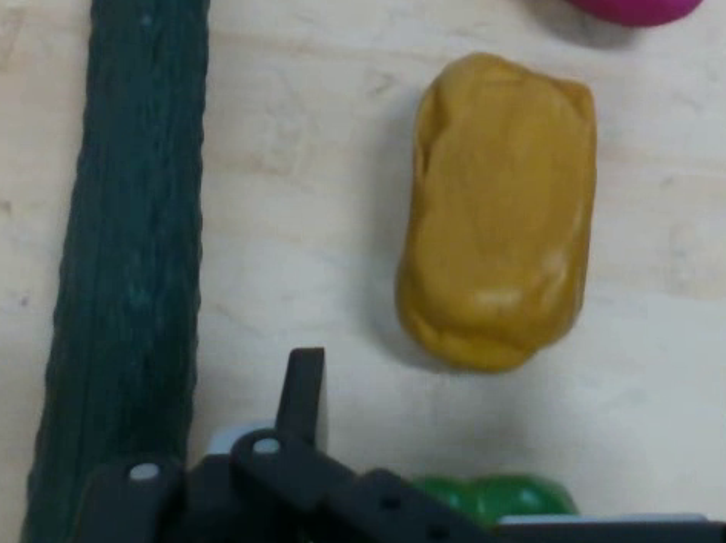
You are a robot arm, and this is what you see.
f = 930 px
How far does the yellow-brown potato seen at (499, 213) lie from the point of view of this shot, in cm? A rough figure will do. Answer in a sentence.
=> The yellow-brown potato seen at (499, 213) is at a depth of 25 cm.
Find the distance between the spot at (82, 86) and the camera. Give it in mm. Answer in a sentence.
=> Measured from the camera, the spot at (82, 86) is 290 mm away.
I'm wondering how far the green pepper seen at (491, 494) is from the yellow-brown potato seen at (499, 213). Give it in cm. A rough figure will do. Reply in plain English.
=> Straight-line distance, the yellow-brown potato seen at (499, 213) to the green pepper seen at (491, 494): 7 cm.
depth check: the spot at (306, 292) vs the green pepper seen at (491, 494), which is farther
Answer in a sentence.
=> Of the spot at (306, 292) and the green pepper seen at (491, 494), the one farther from the camera is the spot at (306, 292).
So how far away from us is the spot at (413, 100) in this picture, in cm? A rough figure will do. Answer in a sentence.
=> The camera is separated from the spot at (413, 100) by 29 cm.
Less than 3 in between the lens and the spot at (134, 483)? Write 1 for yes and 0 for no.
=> 0
